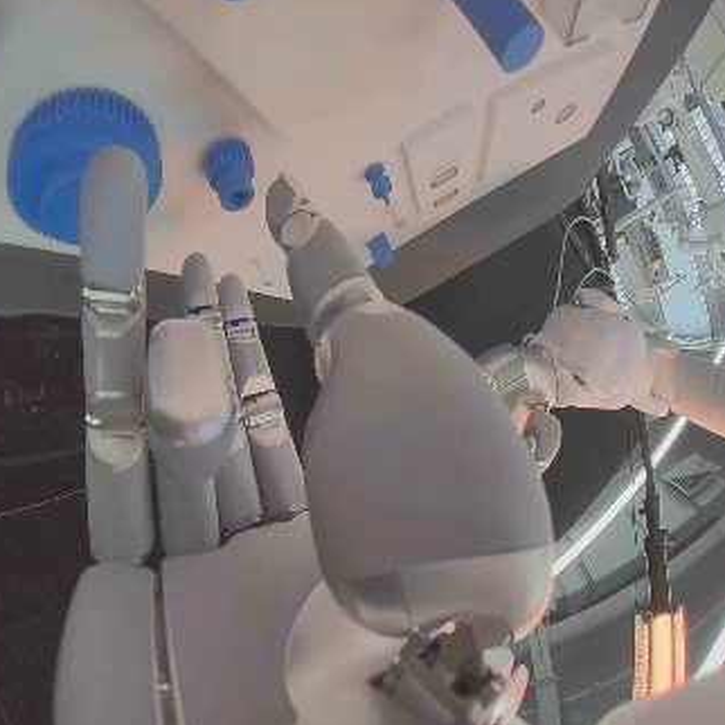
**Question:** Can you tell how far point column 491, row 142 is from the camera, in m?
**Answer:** About 0.199 metres from the camera.

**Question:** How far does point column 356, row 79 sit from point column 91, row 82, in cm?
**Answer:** Estimated: 9.9 centimetres.

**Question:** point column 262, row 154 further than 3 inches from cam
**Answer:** yes

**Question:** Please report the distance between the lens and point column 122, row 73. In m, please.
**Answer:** Depth: 0.058 metres.

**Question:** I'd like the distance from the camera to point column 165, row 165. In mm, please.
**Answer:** It's 101 millimetres away.

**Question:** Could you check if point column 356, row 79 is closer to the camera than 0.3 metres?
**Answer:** yes

